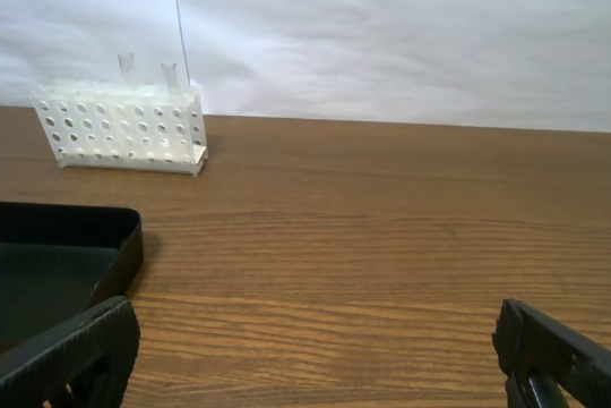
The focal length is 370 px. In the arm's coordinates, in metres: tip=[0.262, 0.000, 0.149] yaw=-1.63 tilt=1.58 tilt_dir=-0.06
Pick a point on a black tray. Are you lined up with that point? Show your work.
Black tray: pixel (59, 260)
Going straight down, the gripper lands: below the picture
Gap right in the picture ≈ -0.232 m
Gap up in the picture ≈ 0.162 m
Picture right, in the arm's axes = (cos(yaw), sin(yaw)) = (cos(-1.63), sin(-1.63)) = (-0.059, -0.998)
Picture up, in the arm's axes = (-sin(yaw), cos(yaw)) = (0.998, -0.059)
Move = gap right * picture right + gap up * picture up = -0.232 * (-0.059, -0.998) + 0.162 * (0.998, -0.059) = (0.175, 0.222) m
Goal = tip + move = (0.262, 0.000) + (0.175, 0.222) = (0.437, 0.222) m
Distance to move = sqrt(0.175^2 + 0.222^2) = 0.283 m
Lined up (within 0.02 m)? 0.283 >= 0.02, so no
